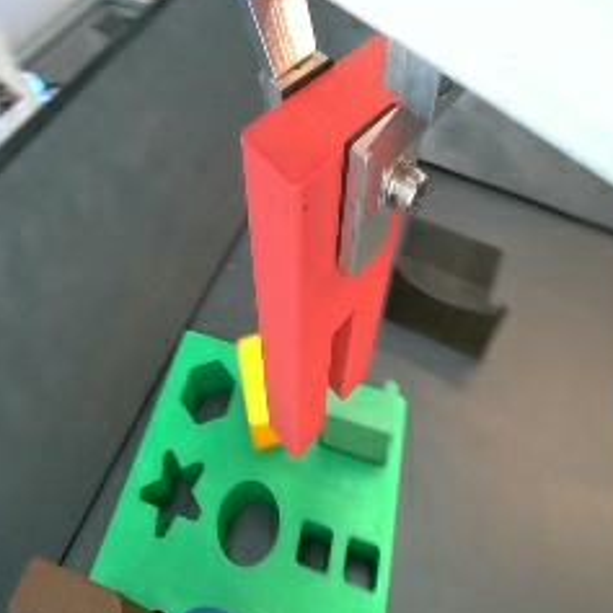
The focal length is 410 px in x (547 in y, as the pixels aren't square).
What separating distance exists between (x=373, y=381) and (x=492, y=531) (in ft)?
0.52

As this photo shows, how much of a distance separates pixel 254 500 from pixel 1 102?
473mm

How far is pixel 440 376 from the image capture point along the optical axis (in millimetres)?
458

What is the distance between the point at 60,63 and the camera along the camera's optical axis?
2.831 feet

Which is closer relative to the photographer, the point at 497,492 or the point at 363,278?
the point at 363,278

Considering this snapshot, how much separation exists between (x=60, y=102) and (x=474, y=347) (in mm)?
484

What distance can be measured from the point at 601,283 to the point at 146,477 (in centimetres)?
56.2

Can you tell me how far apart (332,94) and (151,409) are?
0.37 metres

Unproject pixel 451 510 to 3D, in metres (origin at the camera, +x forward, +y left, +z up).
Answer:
(0.393, -0.140, -0.148)

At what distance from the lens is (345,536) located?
33.5 centimetres

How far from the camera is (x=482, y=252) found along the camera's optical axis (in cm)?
49.9

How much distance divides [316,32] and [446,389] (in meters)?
0.45

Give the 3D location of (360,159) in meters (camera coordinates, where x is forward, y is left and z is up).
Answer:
(0.118, -0.016, 0.032)

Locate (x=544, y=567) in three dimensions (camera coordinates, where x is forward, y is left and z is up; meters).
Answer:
(0.371, -0.217, -0.179)

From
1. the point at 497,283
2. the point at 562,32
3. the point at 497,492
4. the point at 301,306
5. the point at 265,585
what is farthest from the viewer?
the point at 497,283

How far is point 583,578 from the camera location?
367 millimetres

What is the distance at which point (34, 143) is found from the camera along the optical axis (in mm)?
382

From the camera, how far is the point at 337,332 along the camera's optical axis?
217 millimetres

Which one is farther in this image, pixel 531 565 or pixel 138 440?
pixel 138 440

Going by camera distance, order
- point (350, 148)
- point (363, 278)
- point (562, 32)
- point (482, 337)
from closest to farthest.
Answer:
point (562, 32) → point (350, 148) → point (363, 278) → point (482, 337)

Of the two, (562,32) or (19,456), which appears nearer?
(562,32)

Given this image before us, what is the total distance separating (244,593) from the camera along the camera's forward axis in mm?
315

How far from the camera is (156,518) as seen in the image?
341mm
